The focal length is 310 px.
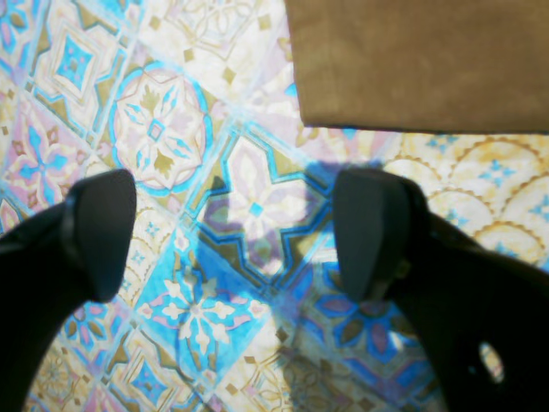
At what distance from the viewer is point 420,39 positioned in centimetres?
15.6

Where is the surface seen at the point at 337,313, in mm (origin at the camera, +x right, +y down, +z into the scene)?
(38, 66, 195)

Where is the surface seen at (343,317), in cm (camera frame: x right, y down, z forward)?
(4.2, 6.8, 19.4)

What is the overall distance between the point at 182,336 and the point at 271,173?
0.146 metres

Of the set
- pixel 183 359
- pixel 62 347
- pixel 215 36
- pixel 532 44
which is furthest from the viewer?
pixel 62 347

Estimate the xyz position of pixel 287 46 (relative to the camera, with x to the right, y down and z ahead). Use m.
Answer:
(0.007, -0.091, 0.179)

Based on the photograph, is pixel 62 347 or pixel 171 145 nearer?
pixel 171 145

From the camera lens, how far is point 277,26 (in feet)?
0.587

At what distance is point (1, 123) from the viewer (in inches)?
10.24

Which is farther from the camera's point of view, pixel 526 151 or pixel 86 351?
pixel 86 351

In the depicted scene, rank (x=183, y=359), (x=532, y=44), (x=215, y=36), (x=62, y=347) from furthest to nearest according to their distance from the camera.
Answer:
(x=62, y=347)
(x=183, y=359)
(x=215, y=36)
(x=532, y=44)

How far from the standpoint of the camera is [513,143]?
15.7cm

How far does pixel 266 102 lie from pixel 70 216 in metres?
0.146

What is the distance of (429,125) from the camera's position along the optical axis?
164 millimetres

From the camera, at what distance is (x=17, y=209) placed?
0.886 ft

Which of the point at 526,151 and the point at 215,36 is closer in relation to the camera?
the point at 526,151

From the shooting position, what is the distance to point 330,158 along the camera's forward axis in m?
0.183

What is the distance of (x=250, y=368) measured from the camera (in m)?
0.220

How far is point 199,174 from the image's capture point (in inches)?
8.22

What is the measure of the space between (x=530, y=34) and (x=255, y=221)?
16.1 centimetres

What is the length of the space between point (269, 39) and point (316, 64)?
0.115 feet

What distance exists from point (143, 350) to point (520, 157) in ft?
0.932
